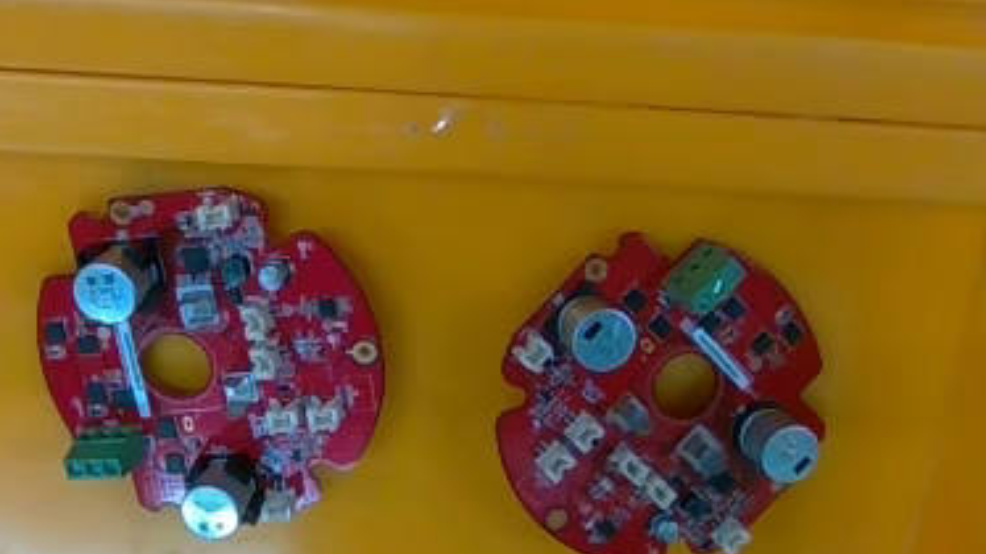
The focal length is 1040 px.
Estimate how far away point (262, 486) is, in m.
0.276
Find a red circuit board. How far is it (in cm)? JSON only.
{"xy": [591, 462], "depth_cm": 27.7}
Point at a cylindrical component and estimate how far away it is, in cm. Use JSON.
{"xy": [776, 444], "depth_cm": 26.8}
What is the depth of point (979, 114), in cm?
19.9
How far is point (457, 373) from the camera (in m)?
0.280
